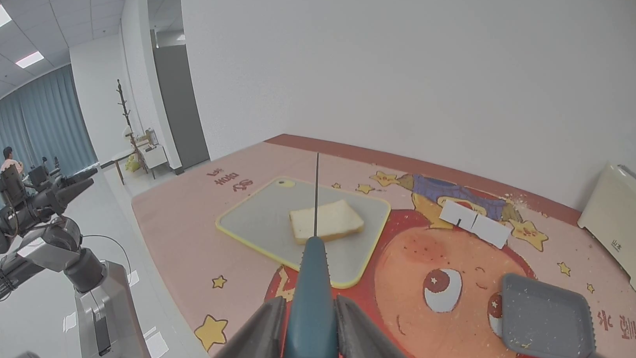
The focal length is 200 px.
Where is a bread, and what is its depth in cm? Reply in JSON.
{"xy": [325, 219], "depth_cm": 30.5}
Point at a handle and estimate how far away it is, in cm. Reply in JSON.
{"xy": [310, 294], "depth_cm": 8.2}
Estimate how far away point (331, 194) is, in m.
0.387
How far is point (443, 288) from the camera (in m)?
0.201
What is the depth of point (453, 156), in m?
0.444
